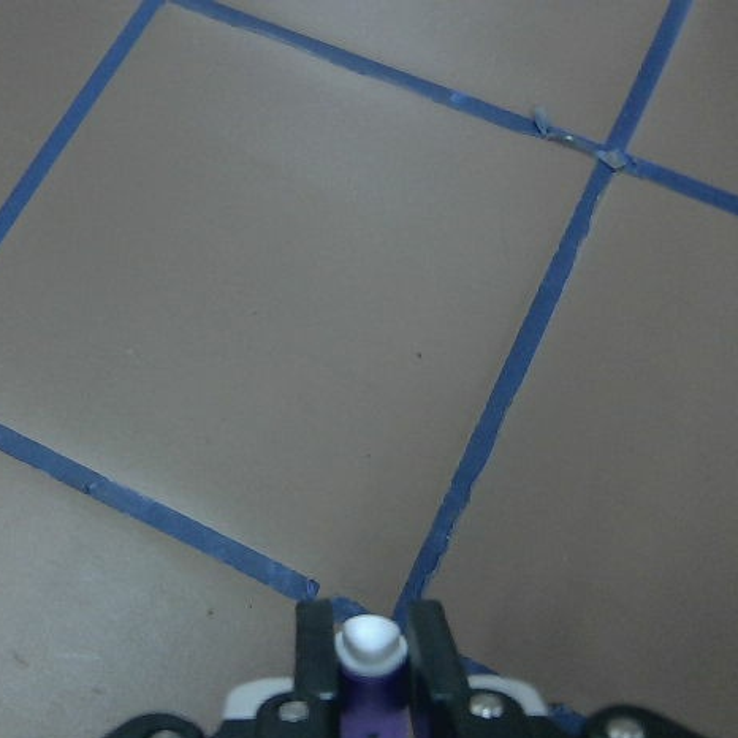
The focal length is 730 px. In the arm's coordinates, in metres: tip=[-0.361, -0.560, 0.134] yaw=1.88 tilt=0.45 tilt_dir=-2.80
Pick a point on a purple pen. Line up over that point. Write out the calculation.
Purple pen: pixel (368, 642)
Where the gripper would land: (368, 646)
Offset right in the picture ≈ -0.001 m
Offset up in the picture ≈ 0.001 m
Picture right, in the arm's axes = (cos(yaw), sin(yaw)) = (cos(1.88), sin(1.88)) = (-0.304, 0.953)
Picture up, in the arm's axes = (-sin(yaw), cos(yaw)) = (-0.953, -0.304)
Move = offset right × picture right + offset up × picture up = -0.001 × (-0.304, 0.953) + 0.001 × (-0.953, -0.304) = (-0.001, -0.001) m
New position = tip + move = (-0.361, -0.560) + (-0.001, -0.001) = (-0.362, -0.561) m
Length of the move = √((-0.001)² + (-0.001)²) = 0.001 m
Lined up to begin with (within 0.02 m)? 0.001 < 0.02, so yes
